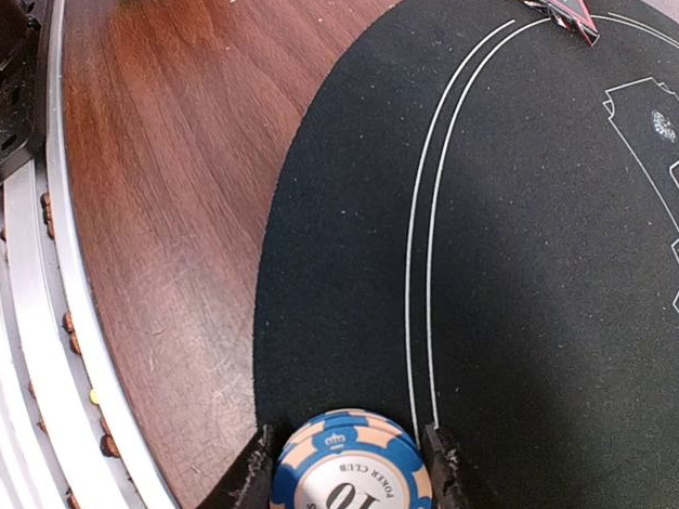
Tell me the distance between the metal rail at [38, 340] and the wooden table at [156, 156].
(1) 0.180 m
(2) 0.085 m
2
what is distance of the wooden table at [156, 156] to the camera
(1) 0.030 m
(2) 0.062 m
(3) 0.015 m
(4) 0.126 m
4
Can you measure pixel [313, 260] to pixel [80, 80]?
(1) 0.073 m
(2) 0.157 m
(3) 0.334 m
2
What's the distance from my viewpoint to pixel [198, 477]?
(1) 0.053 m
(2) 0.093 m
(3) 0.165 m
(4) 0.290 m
2
